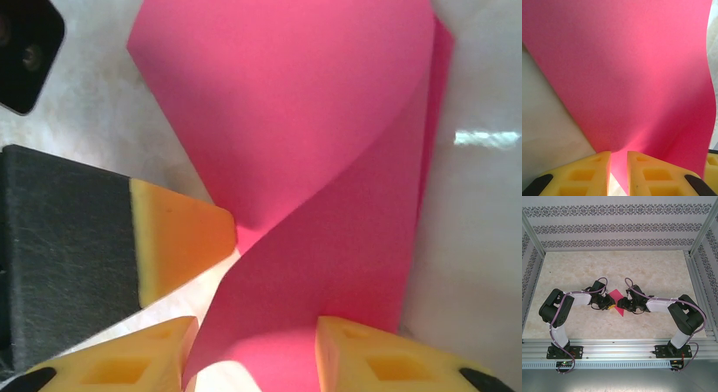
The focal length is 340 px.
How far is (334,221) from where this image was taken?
96 millimetres

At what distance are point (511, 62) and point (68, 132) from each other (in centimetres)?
23.5

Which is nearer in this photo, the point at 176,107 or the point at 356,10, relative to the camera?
the point at 356,10

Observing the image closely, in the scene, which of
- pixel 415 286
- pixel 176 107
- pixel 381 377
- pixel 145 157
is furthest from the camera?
pixel 145 157

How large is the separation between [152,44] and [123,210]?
0.094m

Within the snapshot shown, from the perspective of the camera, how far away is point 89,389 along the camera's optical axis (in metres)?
0.057

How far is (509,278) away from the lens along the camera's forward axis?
77 mm

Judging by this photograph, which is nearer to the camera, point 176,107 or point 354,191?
point 354,191

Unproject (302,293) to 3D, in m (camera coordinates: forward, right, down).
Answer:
(0.098, 0.012, 0.028)

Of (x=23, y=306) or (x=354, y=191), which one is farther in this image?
(x=354, y=191)

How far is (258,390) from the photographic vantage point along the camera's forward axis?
0.139 metres

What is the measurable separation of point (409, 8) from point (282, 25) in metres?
0.037

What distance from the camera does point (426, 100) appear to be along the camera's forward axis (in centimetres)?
8.3

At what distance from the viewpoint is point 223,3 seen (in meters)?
0.118

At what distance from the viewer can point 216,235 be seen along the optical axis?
10.4 centimetres

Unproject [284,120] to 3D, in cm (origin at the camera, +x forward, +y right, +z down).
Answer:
(11.0, 0.7, -2.4)

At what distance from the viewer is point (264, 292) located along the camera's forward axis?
0.099 metres

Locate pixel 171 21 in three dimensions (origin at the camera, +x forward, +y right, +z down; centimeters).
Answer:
(13.6, -3.6, -6.9)

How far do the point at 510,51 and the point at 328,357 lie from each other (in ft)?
0.253

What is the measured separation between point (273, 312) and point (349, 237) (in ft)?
0.102

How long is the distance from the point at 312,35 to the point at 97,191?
0.073m

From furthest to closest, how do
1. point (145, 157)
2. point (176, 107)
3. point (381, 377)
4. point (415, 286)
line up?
point (145, 157)
point (176, 107)
point (415, 286)
point (381, 377)

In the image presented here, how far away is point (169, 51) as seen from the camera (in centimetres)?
13.9
